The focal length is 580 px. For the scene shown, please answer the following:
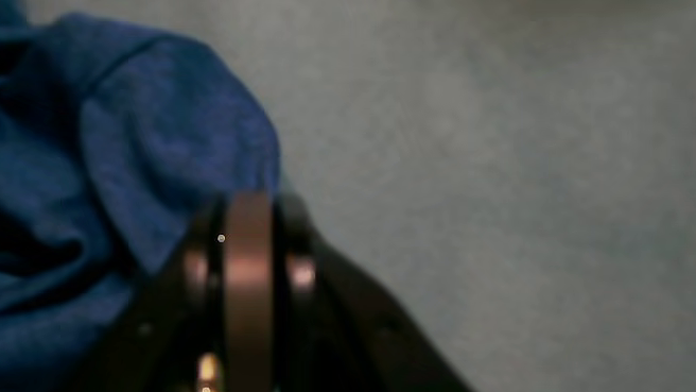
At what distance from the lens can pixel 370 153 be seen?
0.508ft

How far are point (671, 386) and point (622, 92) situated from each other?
0.068 metres

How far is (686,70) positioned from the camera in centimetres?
15.0

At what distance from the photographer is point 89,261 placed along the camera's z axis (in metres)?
0.125

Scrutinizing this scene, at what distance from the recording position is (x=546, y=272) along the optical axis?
0.143m

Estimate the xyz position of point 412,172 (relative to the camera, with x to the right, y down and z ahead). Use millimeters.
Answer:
(15, -5, 152)

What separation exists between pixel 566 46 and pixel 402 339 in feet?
0.340

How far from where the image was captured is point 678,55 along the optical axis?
0.151 m

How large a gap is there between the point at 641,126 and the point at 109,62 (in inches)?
4.89

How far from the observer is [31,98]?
139 mm

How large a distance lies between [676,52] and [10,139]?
161 millimetres

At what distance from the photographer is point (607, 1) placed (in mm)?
156

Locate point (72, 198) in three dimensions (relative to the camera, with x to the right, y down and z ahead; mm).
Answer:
(-65, 0, 130)

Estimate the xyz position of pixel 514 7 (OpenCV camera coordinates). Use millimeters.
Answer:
(40, -46, 159)

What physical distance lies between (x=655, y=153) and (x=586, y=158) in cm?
1.4

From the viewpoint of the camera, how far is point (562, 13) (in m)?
0.157

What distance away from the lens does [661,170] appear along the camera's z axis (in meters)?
0.146
